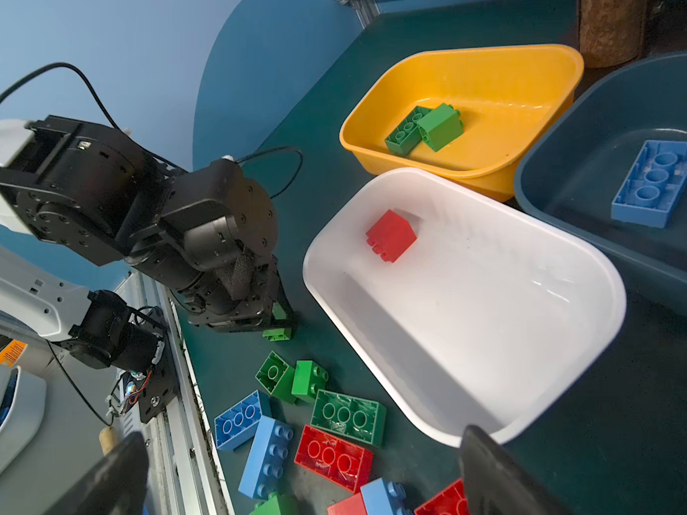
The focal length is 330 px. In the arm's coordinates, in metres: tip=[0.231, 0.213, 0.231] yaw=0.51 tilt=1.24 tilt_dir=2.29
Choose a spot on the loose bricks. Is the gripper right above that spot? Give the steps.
Loose bricks: pixel (333, 459)
Going straight down, the gripper lands at: (451, 512)
Error right in the image ≈ -0.091 m
Error up in the image ≈ 0.042 m
Image right, in the arm's axes = (cos(yaw), sin(yaw)) = (cos(0.51), sin(0.51)) = (0.873, 0.488)
Image up, in the arm's axes = (-sin(yaw), cos(yaw)) = (-0.488, 0.873)
Move = error right × image right + error up × image up = -0.091 × (0.873, 0.488) + 0.042 × (-0.488, 0.873) = (-0.100, -0.008) m
New position = tip + move = (0.231, 0.213) + (-0.100, -0.008) = (0.131, 0.205) m
Distance to move = √((-0.100)² + (-0.008)²) = 0.100 m
Lined up (within 0.02 m)? 0.100 ≥ 0.02, so no
